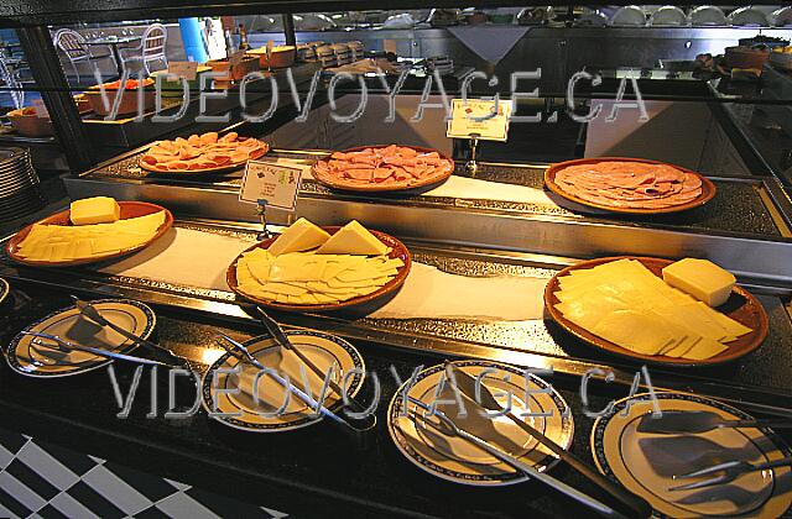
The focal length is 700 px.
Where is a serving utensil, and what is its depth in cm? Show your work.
Pixel: (89, 350)
Edge pixels: (22, 334), (176, 366)
Size in pixels = √((176 - 22)² + (366 - 334)²) = 157 px
Actual size ≈ 22.9 cm
Distance = focal length · actual size / size in pixels = 700 · 22.9 / 157 = 102.1 cm
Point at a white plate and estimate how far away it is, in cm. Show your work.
Pixel: (484, 428)
Edge pixels: (390, 430), (573, 423)
Size in pixels = √((573 - 390)² + (430 - 423)²) = 183 px
Actual size ≈ 21.4 cm
Distance = focal length · actual size / size in pixels = 700 · 21.4 / 183 = 81.9 cm
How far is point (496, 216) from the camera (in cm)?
122.2
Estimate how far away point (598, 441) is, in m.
0.808
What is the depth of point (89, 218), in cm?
135.3
